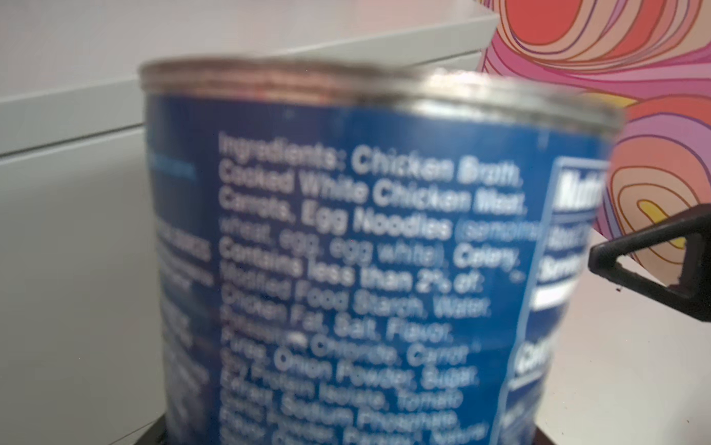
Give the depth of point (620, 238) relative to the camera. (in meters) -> 0.218
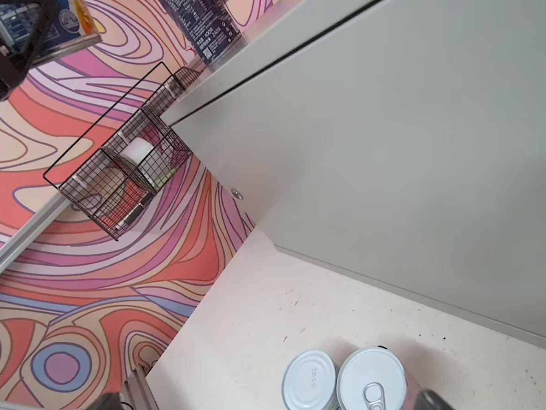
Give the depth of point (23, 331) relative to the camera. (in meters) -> 0.610
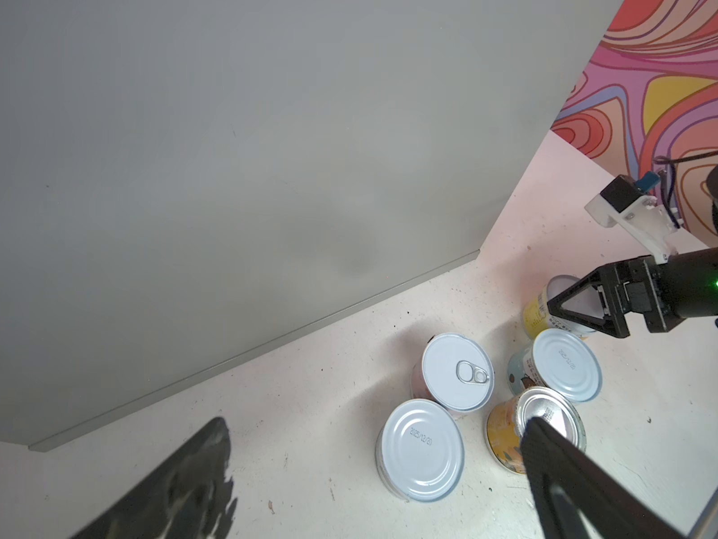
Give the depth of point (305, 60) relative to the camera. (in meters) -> 0.148
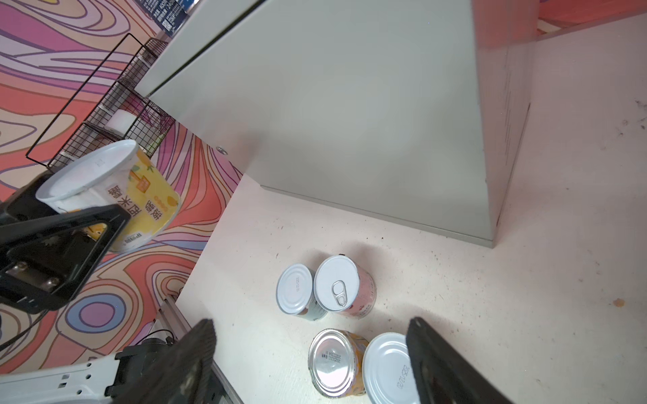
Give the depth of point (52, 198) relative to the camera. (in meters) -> 0.164
